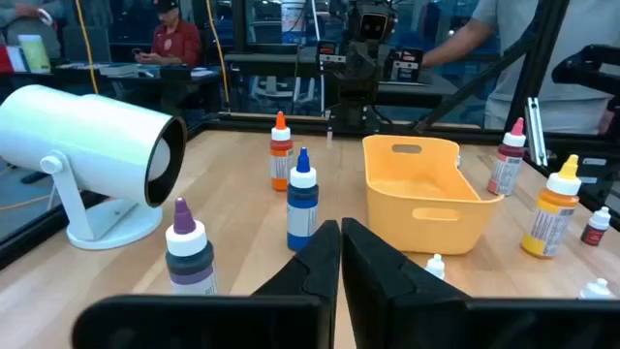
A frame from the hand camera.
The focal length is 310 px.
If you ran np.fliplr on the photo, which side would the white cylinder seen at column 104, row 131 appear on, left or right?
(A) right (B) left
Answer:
(A) right
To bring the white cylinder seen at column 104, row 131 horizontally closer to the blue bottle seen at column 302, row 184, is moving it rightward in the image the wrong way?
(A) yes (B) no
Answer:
(B) no
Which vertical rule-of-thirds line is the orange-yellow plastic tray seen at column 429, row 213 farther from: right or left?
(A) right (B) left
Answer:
(B) left
